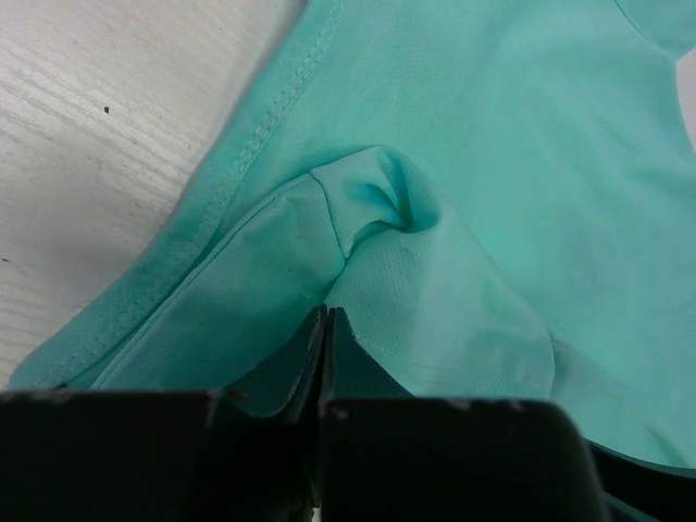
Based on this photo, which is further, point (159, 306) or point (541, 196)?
point (541, 196)

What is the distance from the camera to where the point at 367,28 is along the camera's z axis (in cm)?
16.2

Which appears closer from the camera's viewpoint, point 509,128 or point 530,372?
point 509,128

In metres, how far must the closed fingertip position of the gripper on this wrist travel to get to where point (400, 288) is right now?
0.04

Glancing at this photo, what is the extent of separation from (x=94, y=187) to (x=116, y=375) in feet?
0.18

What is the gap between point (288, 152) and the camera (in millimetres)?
152

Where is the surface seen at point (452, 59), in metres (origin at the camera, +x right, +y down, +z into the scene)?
(0.047, -0.091, 0.188)

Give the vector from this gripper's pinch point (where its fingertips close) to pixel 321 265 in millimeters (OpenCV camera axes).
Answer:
(-4, -17, 10)

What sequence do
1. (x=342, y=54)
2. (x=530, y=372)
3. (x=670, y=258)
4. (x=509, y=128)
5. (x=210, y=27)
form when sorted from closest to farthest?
(x=210, y=27)
(x=342, y=54)
(x=509, y=128)
(x=530, y=372)
(x=670, y=258)

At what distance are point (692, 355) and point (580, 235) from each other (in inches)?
9.95

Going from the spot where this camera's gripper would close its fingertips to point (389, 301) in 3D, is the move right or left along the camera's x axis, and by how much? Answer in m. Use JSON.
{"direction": "right", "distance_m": 0.022}

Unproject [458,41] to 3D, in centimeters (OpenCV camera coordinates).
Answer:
(5.0, -9.9, 18.7)

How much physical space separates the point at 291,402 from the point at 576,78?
0.25 m

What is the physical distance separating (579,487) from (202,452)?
2.7 cm

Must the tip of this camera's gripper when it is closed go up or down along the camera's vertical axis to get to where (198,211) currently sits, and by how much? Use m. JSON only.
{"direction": "up", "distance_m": 0.035}

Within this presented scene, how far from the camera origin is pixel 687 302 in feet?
1.25

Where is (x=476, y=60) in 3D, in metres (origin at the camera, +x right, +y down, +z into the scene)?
(0.060, -0.095, 0.195)

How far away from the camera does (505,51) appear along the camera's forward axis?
0.20 metres

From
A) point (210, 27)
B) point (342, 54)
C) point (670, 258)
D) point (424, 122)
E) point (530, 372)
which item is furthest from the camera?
point (670, 258)

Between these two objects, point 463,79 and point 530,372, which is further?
point 530,372

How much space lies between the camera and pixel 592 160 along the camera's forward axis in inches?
10.18

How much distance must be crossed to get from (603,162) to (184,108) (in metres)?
0.25

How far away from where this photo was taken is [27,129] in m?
0.11

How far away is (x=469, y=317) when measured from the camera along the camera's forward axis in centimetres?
20.4

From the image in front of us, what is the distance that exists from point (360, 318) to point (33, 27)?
5.19 inches

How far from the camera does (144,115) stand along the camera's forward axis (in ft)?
0.42

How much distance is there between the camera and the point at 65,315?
0.12 metres
